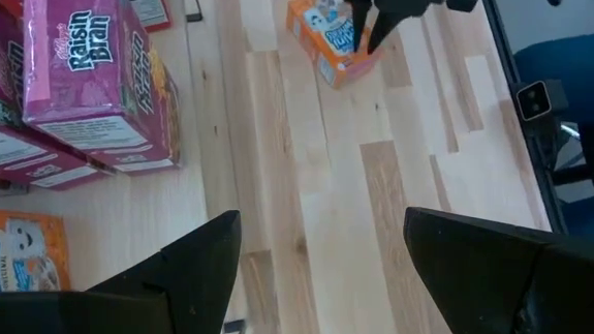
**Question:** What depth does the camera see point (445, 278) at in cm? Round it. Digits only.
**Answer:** 8

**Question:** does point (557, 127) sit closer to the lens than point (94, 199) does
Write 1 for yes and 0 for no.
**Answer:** 0

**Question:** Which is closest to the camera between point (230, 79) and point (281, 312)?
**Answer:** point (281, 312)

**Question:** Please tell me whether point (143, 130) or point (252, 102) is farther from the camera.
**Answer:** point (252, 102)

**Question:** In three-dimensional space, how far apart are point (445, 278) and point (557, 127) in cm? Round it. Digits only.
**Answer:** 46

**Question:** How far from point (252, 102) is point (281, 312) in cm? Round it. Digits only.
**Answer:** 26

